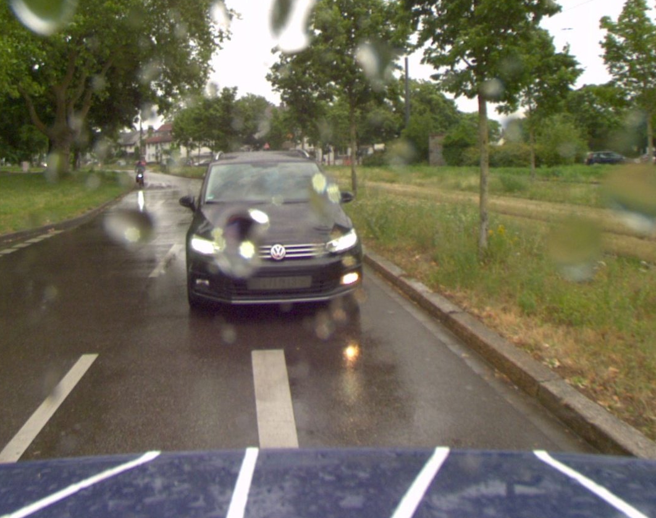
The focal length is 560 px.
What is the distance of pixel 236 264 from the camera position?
5268mm

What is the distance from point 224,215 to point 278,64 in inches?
634

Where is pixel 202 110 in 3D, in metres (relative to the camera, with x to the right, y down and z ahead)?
(-10.69, -12.25, 44.53)

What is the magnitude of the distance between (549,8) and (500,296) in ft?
11.2

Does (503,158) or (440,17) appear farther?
(503,158)

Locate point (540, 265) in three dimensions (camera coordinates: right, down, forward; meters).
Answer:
(2.40, 0.02, 7.07)

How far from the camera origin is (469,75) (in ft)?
23.0

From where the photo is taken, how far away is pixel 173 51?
25600mm

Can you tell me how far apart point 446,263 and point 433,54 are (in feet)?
9.09

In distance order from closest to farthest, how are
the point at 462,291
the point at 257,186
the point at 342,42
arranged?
the point at 462,291 → the point at 257,186 → the point at 342,42

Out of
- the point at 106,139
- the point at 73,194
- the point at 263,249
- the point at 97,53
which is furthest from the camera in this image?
the point at 106,139

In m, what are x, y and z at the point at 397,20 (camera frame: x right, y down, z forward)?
(0.95, -3.39, 7.76)

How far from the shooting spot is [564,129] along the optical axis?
42.0 metres

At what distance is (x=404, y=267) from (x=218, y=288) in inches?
134

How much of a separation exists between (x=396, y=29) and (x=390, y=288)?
3.47 meters

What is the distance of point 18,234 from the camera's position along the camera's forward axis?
11645mm

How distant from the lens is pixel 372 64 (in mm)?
13190

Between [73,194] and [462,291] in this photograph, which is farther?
[73,194]

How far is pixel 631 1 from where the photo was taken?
17.5m

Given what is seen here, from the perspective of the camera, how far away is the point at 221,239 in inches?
216

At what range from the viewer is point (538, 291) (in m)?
7.23

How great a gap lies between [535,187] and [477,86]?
56.7ft

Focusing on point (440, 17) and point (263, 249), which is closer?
point (263, 249)
